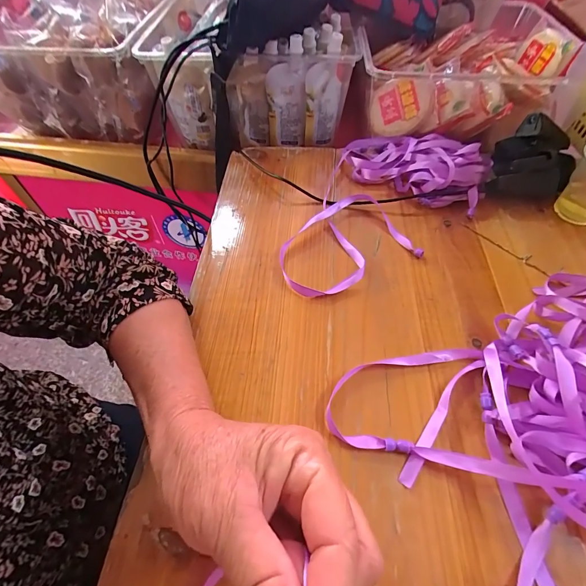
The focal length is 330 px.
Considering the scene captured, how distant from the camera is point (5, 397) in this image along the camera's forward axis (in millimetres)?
252

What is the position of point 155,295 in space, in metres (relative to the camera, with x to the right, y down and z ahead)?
(-0.111, 0.002, 0.267)

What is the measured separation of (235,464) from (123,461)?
31.4cm

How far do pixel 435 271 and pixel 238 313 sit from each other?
0.686 ft

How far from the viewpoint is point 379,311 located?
0.317m

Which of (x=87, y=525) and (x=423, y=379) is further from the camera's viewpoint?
(x=87, y=525)

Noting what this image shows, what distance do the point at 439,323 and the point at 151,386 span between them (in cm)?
24.7

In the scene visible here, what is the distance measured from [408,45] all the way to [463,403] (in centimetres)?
59.7

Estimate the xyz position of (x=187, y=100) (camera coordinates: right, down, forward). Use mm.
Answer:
(-153, -278, 478)

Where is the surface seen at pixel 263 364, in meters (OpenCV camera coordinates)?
(-0.026, 0.061, 0.284)

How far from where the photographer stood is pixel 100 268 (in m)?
0.269

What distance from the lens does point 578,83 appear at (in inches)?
17.98

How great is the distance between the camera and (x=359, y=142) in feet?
1.500

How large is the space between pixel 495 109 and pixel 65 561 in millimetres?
678

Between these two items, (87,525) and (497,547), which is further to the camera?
(87,525)

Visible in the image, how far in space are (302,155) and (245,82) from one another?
0.123 meters

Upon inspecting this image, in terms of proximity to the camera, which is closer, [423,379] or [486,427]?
[486,427]

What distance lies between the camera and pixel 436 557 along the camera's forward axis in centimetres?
20.7

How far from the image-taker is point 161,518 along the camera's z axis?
22.5cm

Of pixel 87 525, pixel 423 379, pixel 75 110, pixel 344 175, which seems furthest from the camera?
pixel 75 110

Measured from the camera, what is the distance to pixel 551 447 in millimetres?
230

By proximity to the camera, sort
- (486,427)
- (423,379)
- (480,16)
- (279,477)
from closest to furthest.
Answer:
(279,477) < (486,427) < (423,379) < (480,16)

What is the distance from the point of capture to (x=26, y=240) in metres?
0.227
